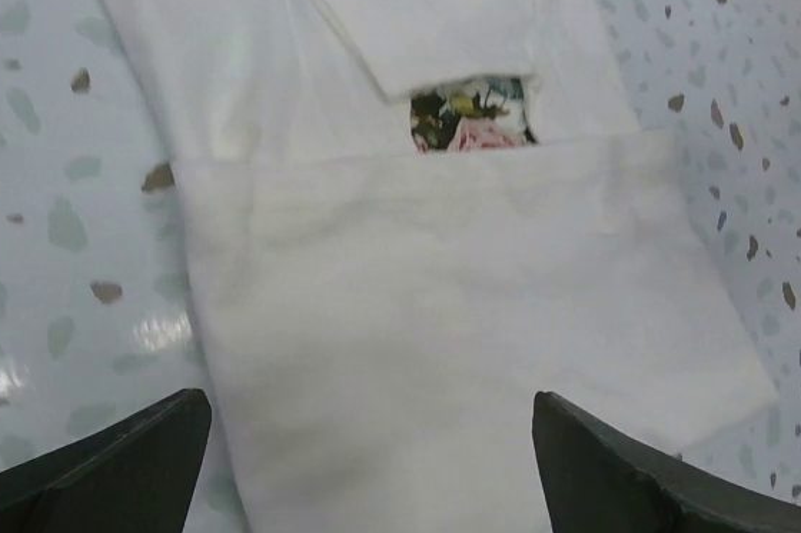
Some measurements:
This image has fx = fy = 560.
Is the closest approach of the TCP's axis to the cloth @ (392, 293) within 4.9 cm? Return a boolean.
False
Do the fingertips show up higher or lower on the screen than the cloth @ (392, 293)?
Lower
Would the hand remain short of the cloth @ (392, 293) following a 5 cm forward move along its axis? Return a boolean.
True
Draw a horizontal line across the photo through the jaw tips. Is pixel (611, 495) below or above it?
Below
